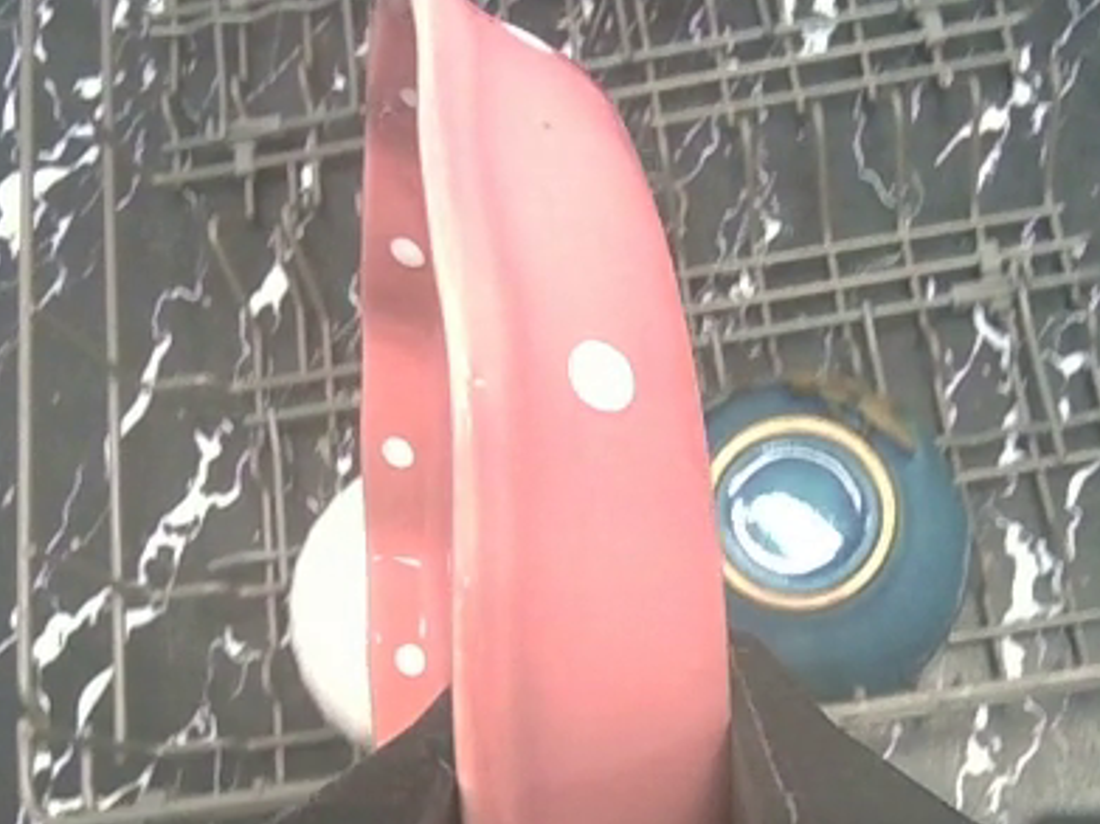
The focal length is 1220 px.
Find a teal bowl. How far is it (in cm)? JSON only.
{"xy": [839, 501], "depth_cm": 37.0}
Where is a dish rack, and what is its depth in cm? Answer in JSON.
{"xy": [1011, 212], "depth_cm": 47.0}
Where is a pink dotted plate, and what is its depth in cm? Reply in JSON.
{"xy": [550, 600], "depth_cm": 10.3}
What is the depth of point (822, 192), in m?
0.482
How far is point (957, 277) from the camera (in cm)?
47.3
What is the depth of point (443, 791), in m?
0.094
